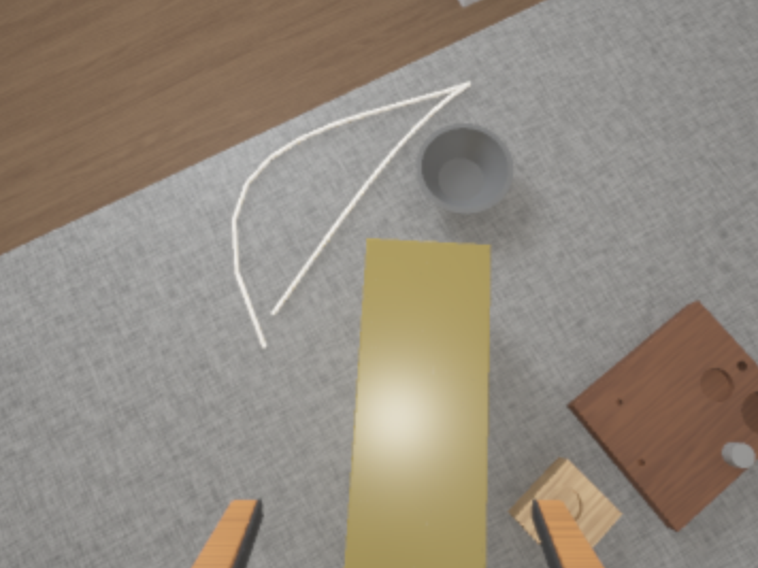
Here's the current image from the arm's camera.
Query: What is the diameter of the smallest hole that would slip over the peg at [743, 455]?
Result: 18 millimetres
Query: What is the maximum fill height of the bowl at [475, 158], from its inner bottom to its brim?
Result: 23 millimetres
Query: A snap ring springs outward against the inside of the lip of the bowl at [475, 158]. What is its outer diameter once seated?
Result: 74 millimetres
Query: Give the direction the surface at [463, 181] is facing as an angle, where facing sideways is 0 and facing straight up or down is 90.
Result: 90°
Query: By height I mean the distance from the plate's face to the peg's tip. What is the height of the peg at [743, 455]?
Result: 11 millimetres
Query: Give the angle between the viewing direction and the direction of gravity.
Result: 14°
